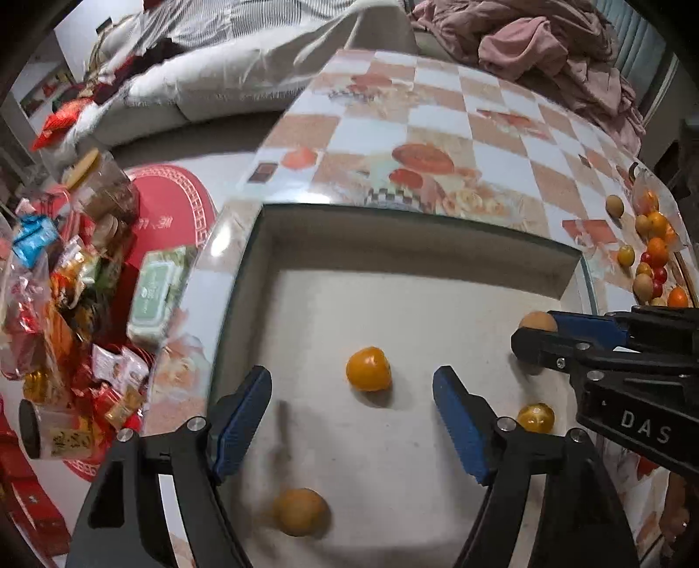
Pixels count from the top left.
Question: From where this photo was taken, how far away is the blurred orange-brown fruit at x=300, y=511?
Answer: Roughly 95 mm.

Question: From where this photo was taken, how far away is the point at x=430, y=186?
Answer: Roughly 189 mm.

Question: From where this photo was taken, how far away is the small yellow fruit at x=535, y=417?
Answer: Roughly 110 mm.

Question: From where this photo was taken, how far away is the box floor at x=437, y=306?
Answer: Roughly 151 mm.

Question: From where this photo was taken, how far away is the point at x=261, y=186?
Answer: Roughly 191 mm.

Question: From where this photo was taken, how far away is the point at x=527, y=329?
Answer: Roughly 119 mm.

